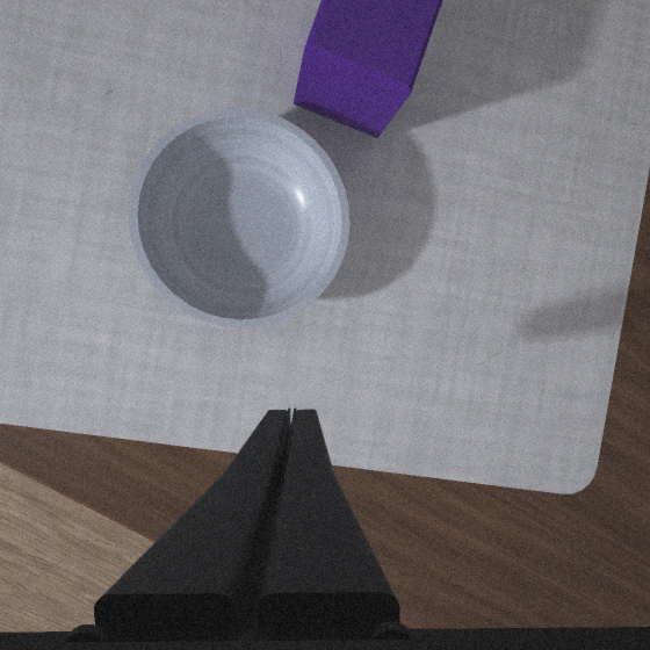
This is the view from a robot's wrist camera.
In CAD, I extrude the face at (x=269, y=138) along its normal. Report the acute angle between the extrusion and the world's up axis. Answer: 59°
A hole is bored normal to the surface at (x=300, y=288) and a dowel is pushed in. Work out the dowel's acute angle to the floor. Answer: 31°
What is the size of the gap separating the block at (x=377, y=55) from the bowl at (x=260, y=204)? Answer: 1.4 centimeters
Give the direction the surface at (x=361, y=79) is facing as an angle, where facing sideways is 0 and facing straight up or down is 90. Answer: 1°
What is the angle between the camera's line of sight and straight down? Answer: 8°
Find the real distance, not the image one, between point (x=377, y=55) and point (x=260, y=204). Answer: 6.8 centimeters
